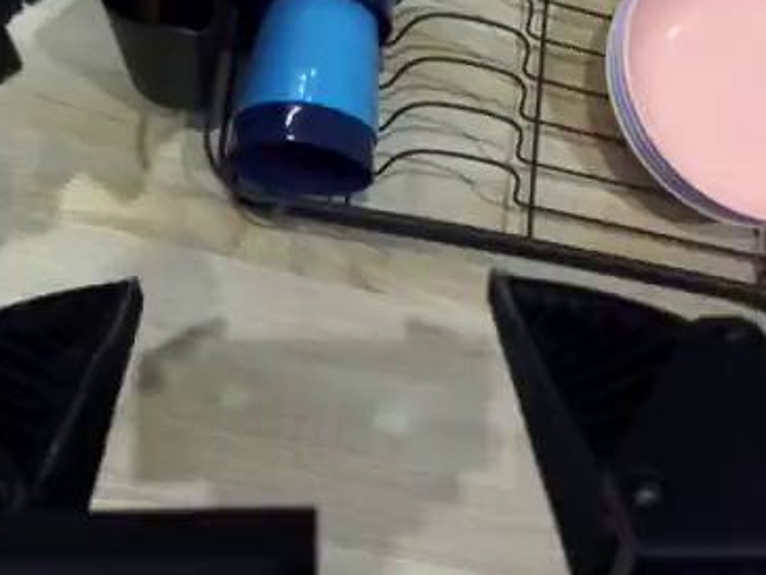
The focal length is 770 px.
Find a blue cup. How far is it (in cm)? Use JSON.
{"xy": [306, 119], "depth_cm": 35.5}
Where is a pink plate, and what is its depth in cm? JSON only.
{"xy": [760, 78], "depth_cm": 47.4}
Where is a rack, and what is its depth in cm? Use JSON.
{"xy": [512, 177], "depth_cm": 47.0}
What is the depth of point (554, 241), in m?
0.465
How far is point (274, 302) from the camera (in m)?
0.428
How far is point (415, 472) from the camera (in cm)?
42.1
